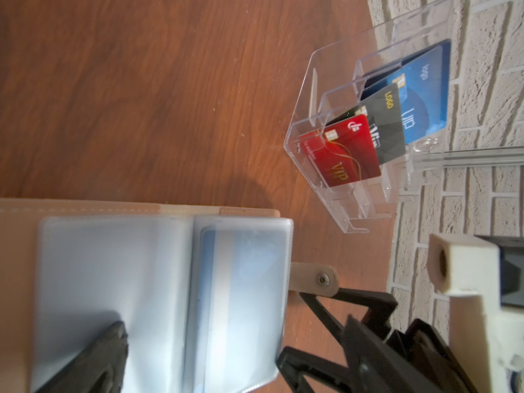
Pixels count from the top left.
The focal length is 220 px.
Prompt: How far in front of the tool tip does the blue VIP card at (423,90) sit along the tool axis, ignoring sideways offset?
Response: About 13.1 centimeters along the axis.

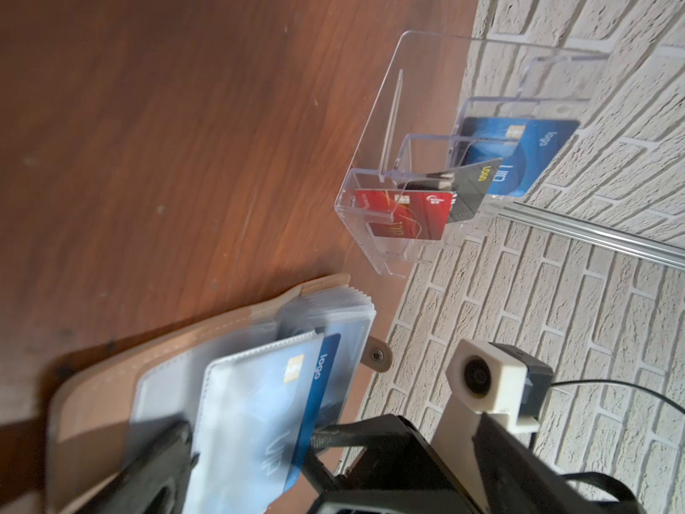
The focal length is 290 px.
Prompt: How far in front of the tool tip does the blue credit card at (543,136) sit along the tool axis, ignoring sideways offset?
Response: About 10.3 centimeters along the axis.

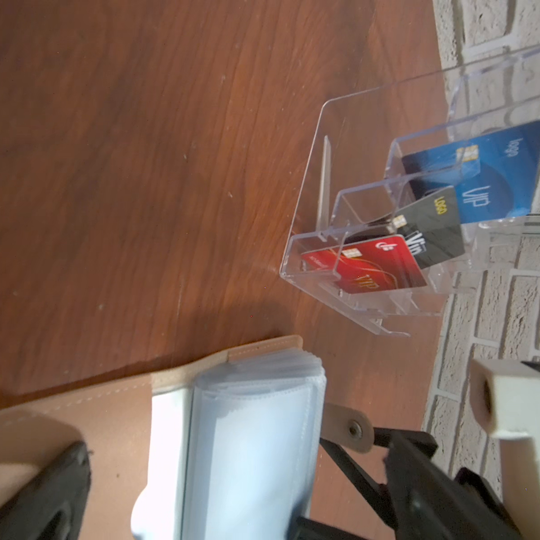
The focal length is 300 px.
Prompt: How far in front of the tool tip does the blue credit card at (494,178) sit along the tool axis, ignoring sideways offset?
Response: About 9.2 centimeters along the axis.

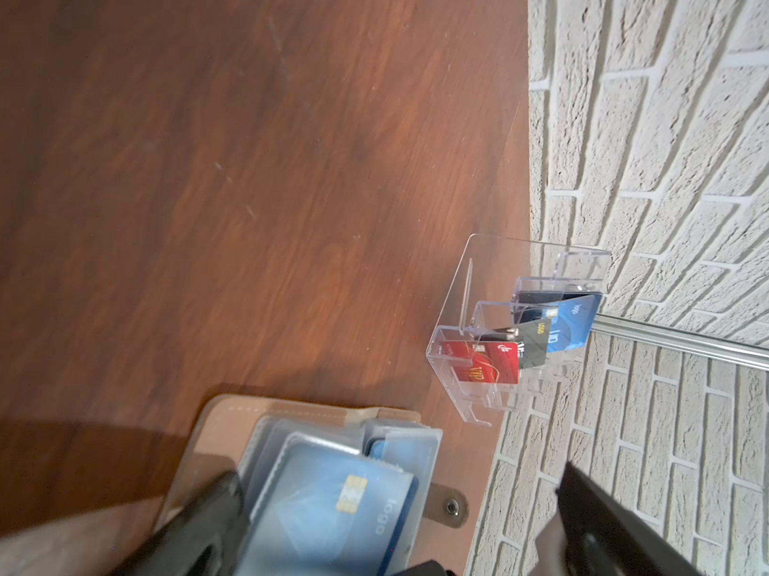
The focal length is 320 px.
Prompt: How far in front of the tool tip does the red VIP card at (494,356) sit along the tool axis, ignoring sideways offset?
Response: About 13.9 centimeters along the axis.

